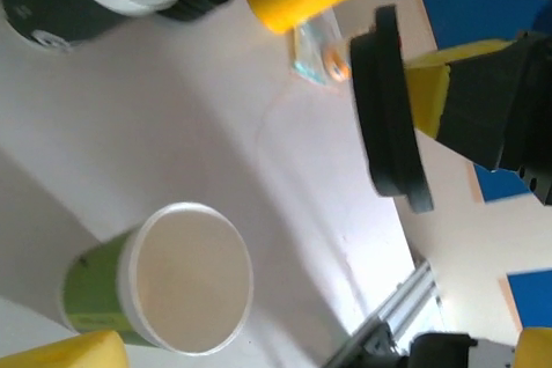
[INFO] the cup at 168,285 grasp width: 110 millimetres
